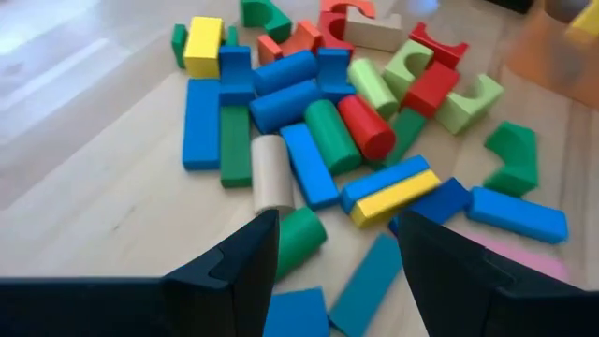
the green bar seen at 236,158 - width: 0.023 m.
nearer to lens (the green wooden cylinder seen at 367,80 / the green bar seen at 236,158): The green bar.
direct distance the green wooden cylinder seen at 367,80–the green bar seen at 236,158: 0.145 m.
